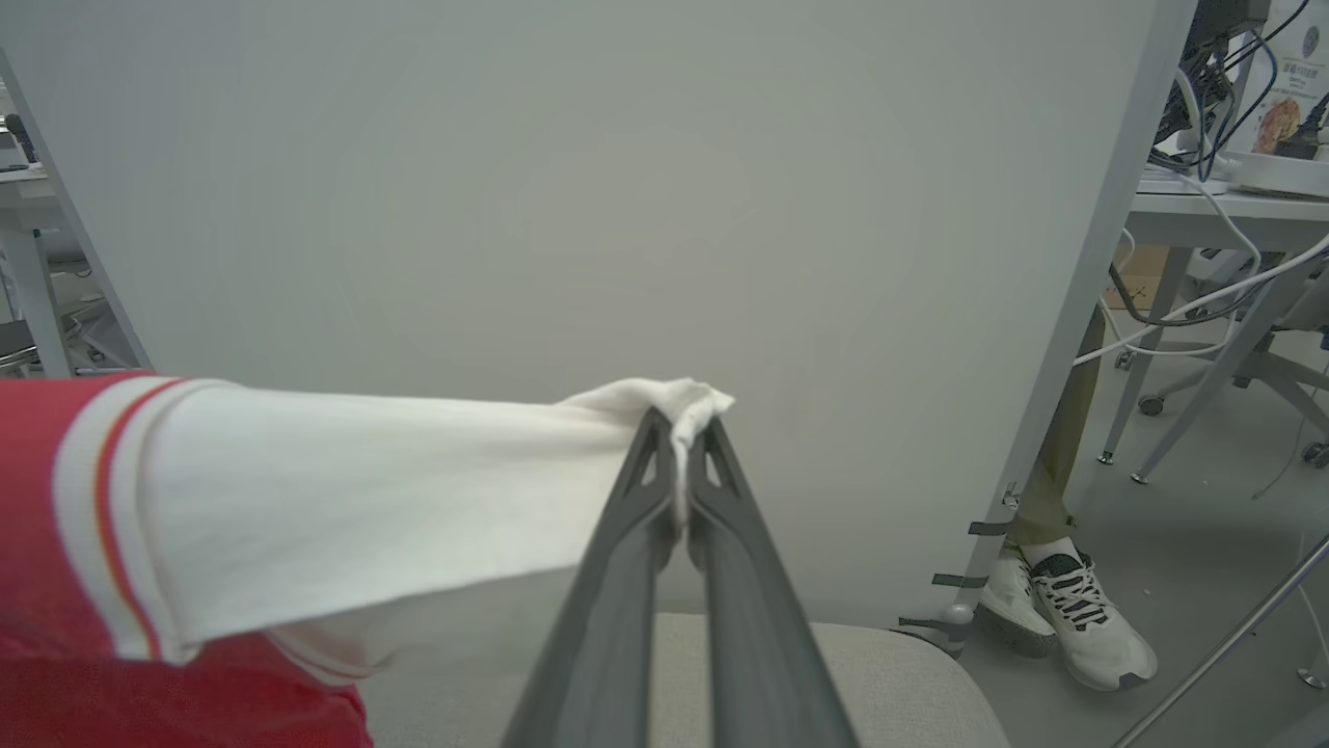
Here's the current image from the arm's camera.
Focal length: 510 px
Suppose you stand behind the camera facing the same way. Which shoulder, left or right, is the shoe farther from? left
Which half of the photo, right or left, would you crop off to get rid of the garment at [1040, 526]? right
